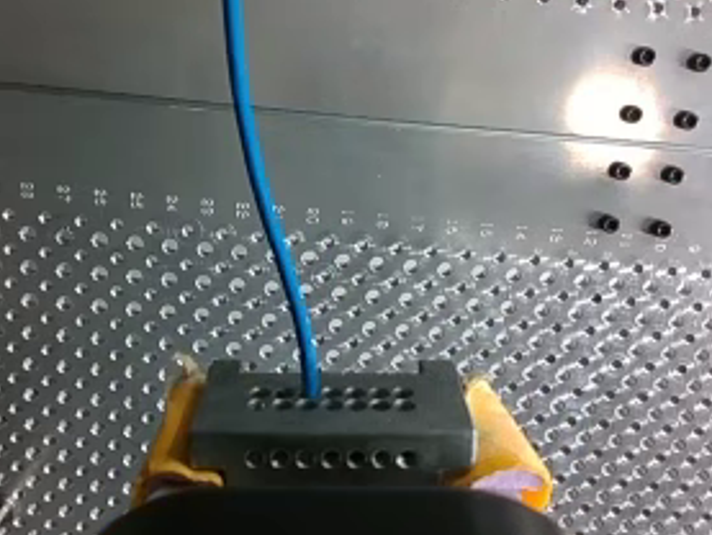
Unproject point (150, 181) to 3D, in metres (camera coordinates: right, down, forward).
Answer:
(-0.115, -0.048, 0.429)

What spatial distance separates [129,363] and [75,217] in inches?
3.64

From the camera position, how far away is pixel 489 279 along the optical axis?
17.90 inches

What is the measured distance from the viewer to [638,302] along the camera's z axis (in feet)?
1.52

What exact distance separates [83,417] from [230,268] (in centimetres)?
13.4

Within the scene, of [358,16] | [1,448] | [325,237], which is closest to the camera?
[358,16]

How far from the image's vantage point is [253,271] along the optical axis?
1.469 feet

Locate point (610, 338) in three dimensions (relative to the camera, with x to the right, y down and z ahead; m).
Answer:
(0.151, 0.042, 0.469)

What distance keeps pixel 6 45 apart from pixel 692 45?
1.185ft

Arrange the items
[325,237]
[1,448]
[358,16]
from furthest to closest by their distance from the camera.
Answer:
[1,448] > [325,237] > [358,16]

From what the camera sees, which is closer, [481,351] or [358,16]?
[358,16]

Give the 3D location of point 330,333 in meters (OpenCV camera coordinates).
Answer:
(-0.015, 0.039, 0.458)

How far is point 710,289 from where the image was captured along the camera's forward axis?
1.520 ft

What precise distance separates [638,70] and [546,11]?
0.196 feet

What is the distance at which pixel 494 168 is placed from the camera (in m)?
0.44

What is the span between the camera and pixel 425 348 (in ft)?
1.52

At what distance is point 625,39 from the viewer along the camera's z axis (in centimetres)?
42.2

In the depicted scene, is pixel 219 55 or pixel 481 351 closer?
pixel 219 55

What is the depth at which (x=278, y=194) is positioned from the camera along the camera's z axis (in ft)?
1.43

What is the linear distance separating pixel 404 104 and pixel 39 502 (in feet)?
1.09

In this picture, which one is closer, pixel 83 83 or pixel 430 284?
pixel 83 83

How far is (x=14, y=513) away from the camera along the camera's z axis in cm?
48.0

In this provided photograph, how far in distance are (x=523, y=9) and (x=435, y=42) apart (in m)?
0.05
